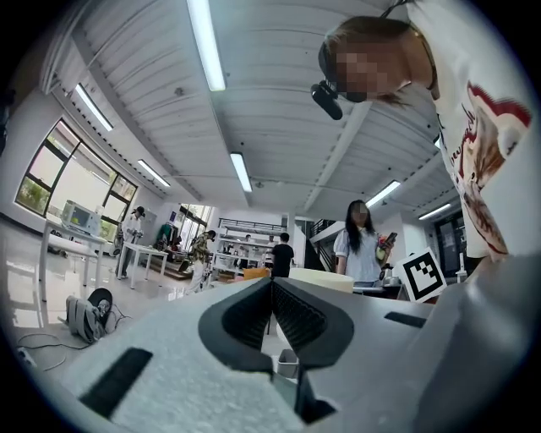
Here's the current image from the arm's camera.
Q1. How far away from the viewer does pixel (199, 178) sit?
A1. The range from the camera to pixel (199, 178) is 3.33 m.

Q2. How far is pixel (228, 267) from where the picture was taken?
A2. In camera coordinates, pixel (228, 267) has a depth of 3.36 m.

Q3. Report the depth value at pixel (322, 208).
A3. Pixel (322, 208) has a depth from the camera of 4.22 m.

